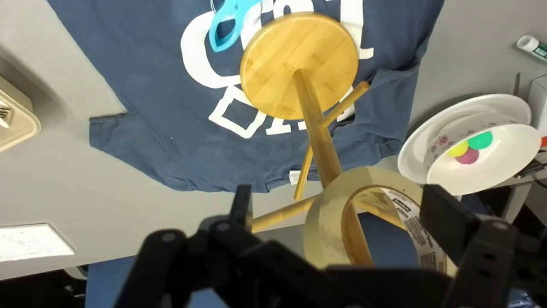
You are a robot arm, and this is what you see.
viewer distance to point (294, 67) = 42.9 centimetres
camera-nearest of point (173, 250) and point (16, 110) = Point (173, 250)
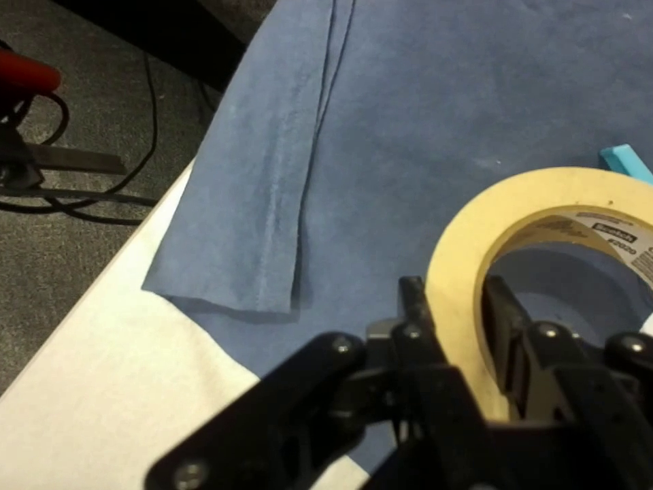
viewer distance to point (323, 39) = 24.8 centimetres
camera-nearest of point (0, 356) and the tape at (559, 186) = The tape at (559, 186)
